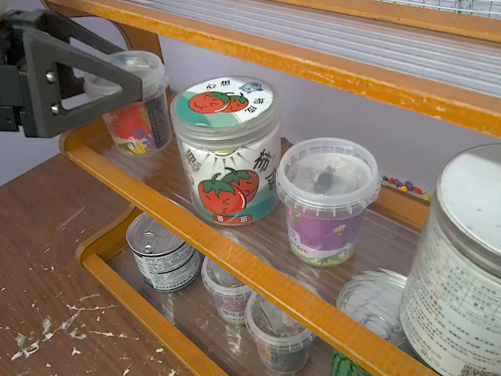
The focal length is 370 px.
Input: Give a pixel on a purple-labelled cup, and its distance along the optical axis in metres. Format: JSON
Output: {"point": [326, 221], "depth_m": 0.244}
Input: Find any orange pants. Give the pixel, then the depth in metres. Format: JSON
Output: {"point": null, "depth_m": null}
